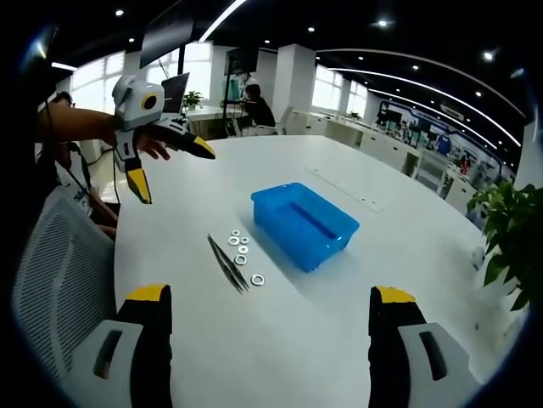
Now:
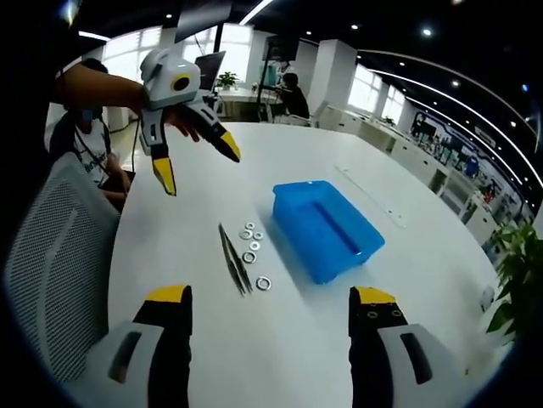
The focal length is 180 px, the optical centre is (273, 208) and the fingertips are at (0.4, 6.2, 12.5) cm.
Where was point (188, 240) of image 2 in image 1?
[182, 254]
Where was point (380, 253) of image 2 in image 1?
[357, 236]
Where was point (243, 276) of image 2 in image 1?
[238, 276]
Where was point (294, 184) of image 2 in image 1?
[270, 190]
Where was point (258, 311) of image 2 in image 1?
[256, 305]
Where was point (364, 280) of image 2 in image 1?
[347, 262]
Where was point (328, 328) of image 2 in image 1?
[323, 310]
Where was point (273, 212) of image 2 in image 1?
[254, 218]
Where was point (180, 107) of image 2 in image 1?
[150, 127]
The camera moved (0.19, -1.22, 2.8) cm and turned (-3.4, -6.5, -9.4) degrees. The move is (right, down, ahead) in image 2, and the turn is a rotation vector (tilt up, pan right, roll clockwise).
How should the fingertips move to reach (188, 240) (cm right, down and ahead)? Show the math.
In image 1: (182, 254)
Lens distortion: too large to triangulate
Depth ≈ 23.9 cm
Right of the camera ≈ -12.3 cm
Down from the camera ≈ 4.7 cm
Offset = (right, down, depth) - fingertips = (-12.3, 4.7, 23.9) - (0.4, 6.2, 12.5) = (-12.7, -1.5, 11.4) cm
Between the fingers? no
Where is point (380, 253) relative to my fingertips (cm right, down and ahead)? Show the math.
In image 1: (357, 236)
Lens distortion: large, but it has little effect on this depth
Corrected for the turn = (357, 236) rotated by (3.4, 6.5, 9.4) degrees = (377, 242)
Shift in y = 242 - 253 = -11 px
Pixels from centre = 242 - 208 = 34 px
Depth = (focal length · move down - pixels from centre · move ahead) / shift = (180 · (-1.22) - 34 · 2.8) / (-11) = (-219.6 - 95.2) / (-11) = -314.8 / (-11) = 28.6 cm
Right of the camera ≈ 20.1 cm
Down from the camera ≈ 8.5 cm
Offset = (right, down, depth) - fingertips = (20.1, 8.5, 28.6) - (0.4, 6.2, 12.5) = (19.7, 2.3, 16.1) cm
Between the fingers? no
